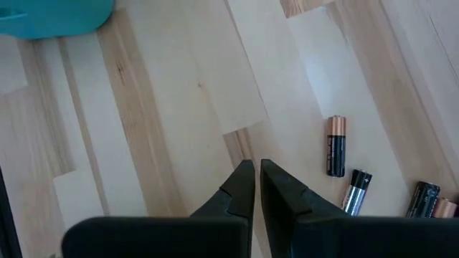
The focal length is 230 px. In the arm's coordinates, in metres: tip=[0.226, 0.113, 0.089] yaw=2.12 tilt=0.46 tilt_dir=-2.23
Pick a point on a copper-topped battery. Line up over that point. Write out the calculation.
Copper-topped battery: at (445, 207)
Going straight down, the gripper lands at: (263, 160)
Error right in the picture ~ 0.138 m
Error up in the picture ~ -0.034 m
Picture right, in the arm's axes = (cos(yaw), sin(yaw)) = (cos(2.12), sin(2.12)) = (-0.522, 0.853)
Picture up, in the arm's axes = (-sin(yaw), cos(yaw)) = (-0.853, -0.522)
Move = error right * picture right + error up * picture up = 0.138 * (-0.522, 0.853) + (-0.034) * (-0.853, -0.522) = (-0.043, 0.135) m
New position = tip + move = (0.226, 0.113) + (-0.043, 0.135) = (0.183, 0.248) m
Length of the move = sqrt((-0.043)**2 + 0.135**2) = 0.142 m
Lined up before moving (within 0.02 m)? 0.142 >= 0.02, so no
